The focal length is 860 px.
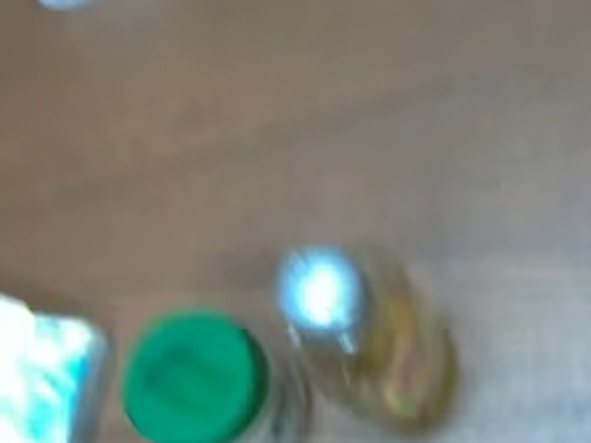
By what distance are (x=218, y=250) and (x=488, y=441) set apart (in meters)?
0.19

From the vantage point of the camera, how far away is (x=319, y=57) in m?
0.53

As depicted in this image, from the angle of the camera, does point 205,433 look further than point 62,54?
No

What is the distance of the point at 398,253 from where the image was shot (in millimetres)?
468

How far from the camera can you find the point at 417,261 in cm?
46.3

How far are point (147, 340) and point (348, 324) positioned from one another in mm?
138

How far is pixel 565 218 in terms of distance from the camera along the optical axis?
445 mm

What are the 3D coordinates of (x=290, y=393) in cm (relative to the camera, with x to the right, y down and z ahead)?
(-0.2, 8.5, 42.5)

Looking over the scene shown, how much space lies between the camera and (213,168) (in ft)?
1.73

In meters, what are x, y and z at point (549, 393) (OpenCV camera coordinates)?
(0.124, 0.084, 0.416)

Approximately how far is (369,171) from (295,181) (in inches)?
1.77

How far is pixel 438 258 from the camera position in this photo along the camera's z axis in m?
0.46

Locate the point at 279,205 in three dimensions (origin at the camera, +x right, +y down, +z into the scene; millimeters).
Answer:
(-9, -9, 503)

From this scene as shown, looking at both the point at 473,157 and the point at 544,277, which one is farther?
the point at 473,157

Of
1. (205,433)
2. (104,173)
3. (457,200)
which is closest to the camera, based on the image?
(205,433)

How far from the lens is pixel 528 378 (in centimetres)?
42.2

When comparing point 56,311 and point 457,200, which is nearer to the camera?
point 457,200

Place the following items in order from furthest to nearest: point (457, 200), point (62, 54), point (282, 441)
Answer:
point (62, 54), point (457, 200), point (282, 441)

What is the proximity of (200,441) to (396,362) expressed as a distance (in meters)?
0.10

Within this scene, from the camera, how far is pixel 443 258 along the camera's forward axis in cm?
45.9

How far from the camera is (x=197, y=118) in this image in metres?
0.55

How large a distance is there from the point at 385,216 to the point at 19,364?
0.726 feet

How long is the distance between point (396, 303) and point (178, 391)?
117 mm
